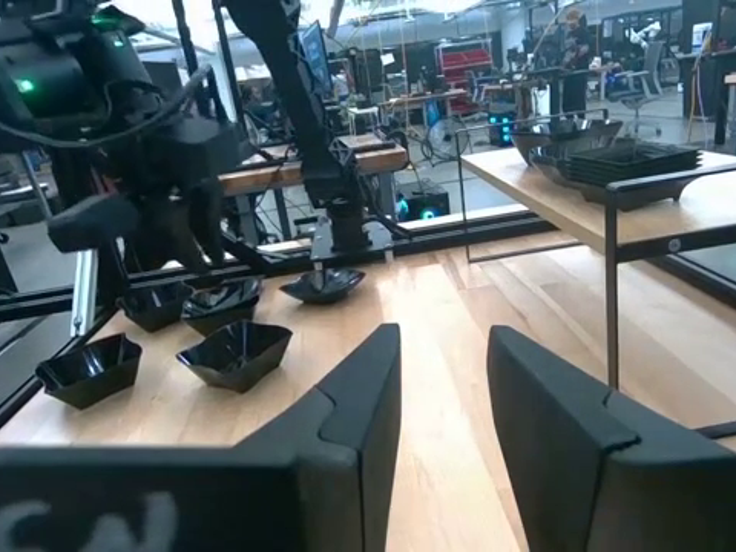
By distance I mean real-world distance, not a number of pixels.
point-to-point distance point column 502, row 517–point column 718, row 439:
16.4 cm.
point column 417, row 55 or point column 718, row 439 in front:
Point column 718, row 439.
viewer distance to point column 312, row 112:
62.4 cm.
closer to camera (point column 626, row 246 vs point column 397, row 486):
Point column 626, row 246.
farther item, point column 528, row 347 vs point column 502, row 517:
Point column 502, row 517.
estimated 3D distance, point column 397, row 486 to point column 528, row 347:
27.2 cm.
